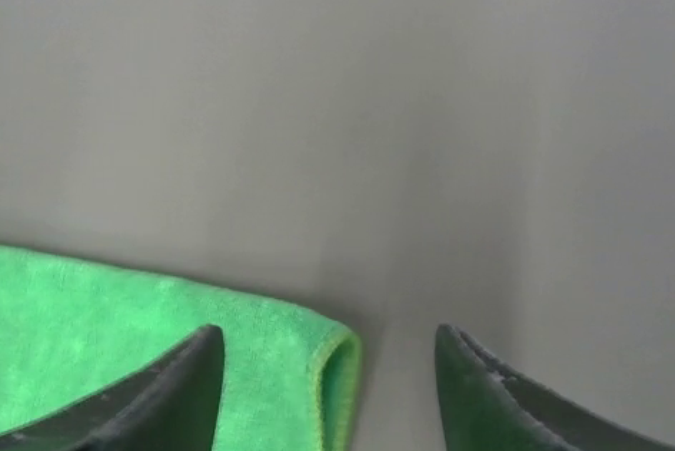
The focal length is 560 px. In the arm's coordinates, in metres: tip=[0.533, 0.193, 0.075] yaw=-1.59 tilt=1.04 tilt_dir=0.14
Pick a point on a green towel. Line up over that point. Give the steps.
Green towel: at (2, 332)
Going straight down, the gripper lands at: (367, 340)
Gap right in the picture ≈ -0.157 m
Gap up in the picture ≈ 0.002 m
Picture right, in the arm's axes = (cos(yaw), sin(yaw)) = (cos(-1.59), sin(-1.59)) = (-0.019, -1.000)
Picture up, in the arm's axes = (-sin(yaw), cos(yaw)) = (1.000, -0.019)
Move = gap right × picture right + gap up × picture up = -0.157 × (-0.019, -1.000) + 0.002 × (1.000, -0.019) = (0.005, 0.157) m
Target = tip + move = (0.533, 0.193) + (0.005, 0.157) = (0.538, 0.350) m
Distance to move = √(0.005² + 0.157²) = 0.157 m
Already lined up (within 0.02 m)? 0.157 ≥ 0.02, so no
